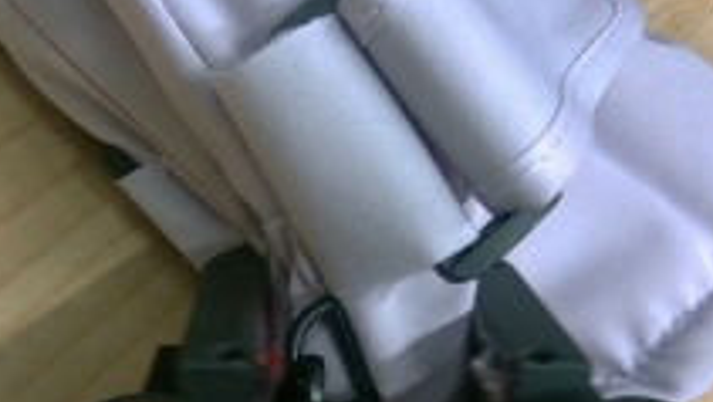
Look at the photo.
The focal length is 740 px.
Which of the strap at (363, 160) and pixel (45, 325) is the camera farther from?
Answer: pixel (45, 325)
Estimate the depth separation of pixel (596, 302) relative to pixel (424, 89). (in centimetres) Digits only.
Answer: 3.1
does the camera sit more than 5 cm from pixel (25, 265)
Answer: yes
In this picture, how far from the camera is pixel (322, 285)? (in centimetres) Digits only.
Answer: 8.5
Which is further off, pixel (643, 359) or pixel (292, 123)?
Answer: pixel (643, 359)
